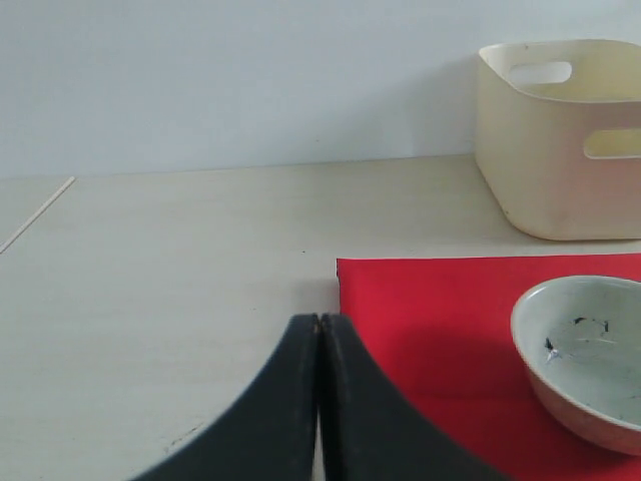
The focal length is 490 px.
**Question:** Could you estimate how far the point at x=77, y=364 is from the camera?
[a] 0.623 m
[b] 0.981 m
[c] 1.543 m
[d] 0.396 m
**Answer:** [d]

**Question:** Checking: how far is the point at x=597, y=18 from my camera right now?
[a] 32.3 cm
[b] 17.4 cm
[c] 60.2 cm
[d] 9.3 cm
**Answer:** [c]

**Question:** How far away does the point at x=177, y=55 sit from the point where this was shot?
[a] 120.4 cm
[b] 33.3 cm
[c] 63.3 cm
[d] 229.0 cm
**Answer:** [c]

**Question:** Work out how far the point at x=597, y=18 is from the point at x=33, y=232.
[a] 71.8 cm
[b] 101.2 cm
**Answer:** [a]

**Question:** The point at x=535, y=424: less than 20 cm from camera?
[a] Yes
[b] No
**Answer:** [b]

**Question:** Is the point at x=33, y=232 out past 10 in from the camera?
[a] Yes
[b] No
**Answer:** [a]

